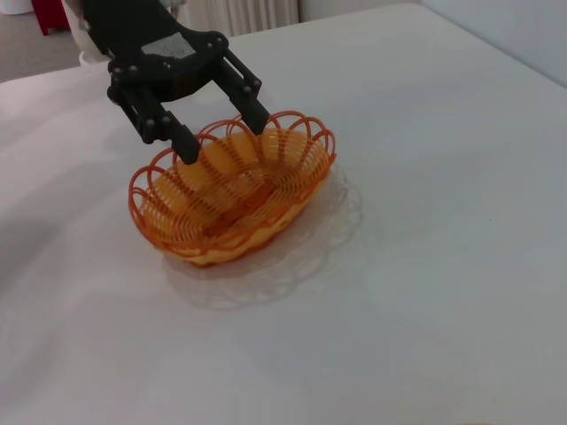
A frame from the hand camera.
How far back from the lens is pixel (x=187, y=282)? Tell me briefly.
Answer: In camera coordinates, pixel (x=187, y=282) has a depth of 375 millimeters.
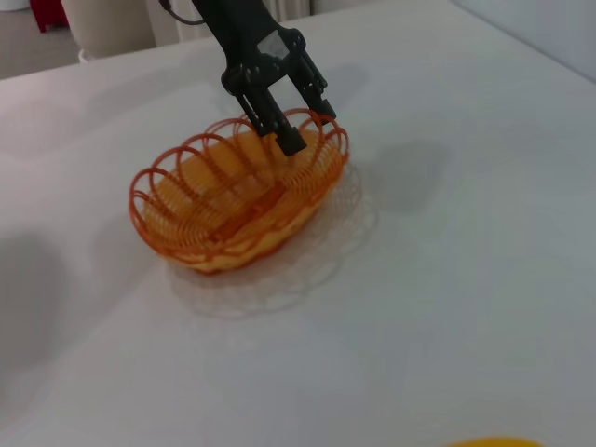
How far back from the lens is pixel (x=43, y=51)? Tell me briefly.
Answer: In camera coordinates, pixel (x=43, y=51) has a depth of 2525 millimeters.
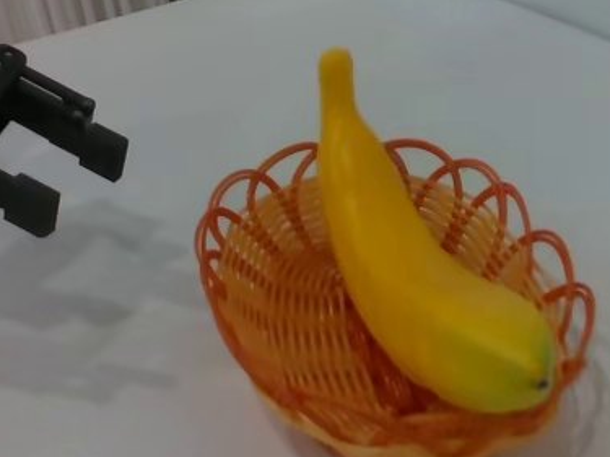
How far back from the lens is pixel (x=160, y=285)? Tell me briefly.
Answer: In camera coordinates, pixel (x=160, y=285) has a depth of 426 millimeters.
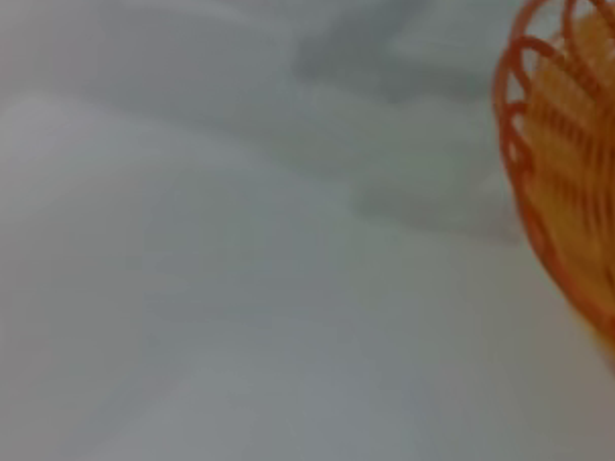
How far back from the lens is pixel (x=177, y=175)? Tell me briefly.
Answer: In camera coordinates, pixel (x=177, y=175) has a depth of 422 millimeters.
